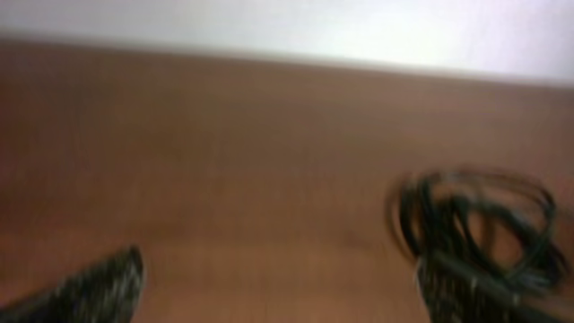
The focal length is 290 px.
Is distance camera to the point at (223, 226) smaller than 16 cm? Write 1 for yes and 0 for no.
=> 0
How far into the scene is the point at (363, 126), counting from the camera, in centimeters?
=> 45.5 cm
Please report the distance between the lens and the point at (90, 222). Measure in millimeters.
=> 291 mm
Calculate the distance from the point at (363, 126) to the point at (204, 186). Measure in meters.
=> 0.259 m
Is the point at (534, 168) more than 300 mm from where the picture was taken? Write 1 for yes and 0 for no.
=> 1
